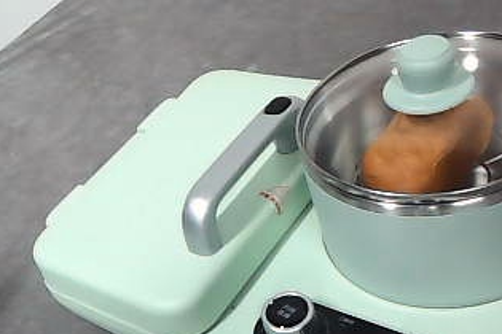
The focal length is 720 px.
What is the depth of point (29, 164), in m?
0.79
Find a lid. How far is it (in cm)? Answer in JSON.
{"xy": [426, 73], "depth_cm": 39.1}
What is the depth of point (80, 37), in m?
0.99
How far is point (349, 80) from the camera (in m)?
0.46
